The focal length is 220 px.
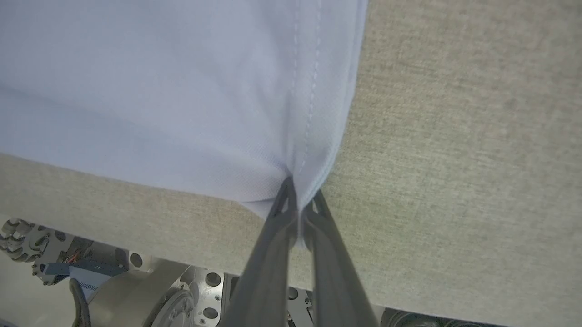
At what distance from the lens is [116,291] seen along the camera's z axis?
0.971 ft

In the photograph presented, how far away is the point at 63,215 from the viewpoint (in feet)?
0.45

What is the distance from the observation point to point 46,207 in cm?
14.2

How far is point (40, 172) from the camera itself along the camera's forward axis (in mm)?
132

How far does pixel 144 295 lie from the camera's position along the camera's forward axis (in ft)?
0.98

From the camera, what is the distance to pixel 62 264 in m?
0.39

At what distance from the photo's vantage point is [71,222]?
0.453ft

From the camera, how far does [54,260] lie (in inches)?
14.99
